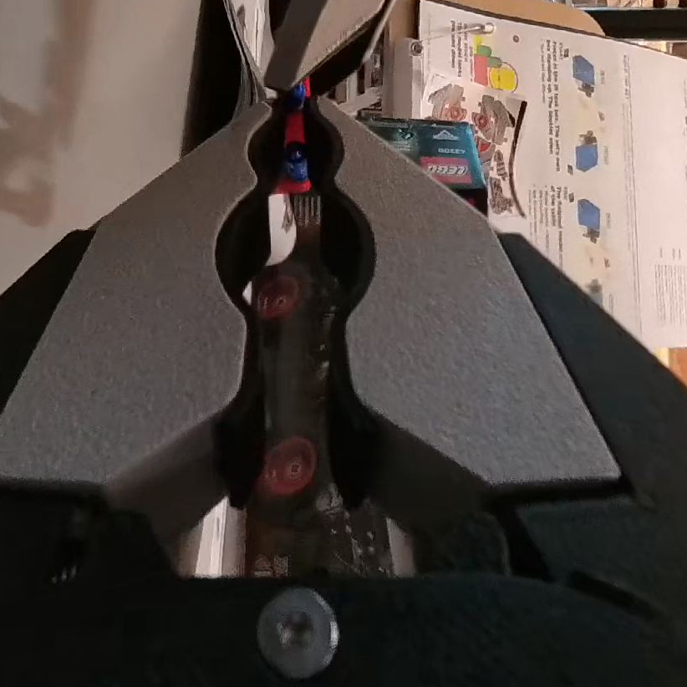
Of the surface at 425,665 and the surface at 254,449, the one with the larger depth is the surface at 254,449.
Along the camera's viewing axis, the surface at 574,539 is 6.8 centimeters out.
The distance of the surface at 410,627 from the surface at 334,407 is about 2.9 centimeters.
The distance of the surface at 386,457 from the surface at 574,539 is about 1.8 centimeters.
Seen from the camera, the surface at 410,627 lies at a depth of 5.8 centimeters.
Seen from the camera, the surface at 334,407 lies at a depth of 8.3 centimeters.
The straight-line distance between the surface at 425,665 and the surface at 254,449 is 3.3 centimeters.
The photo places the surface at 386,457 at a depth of 7.5 centimeters.
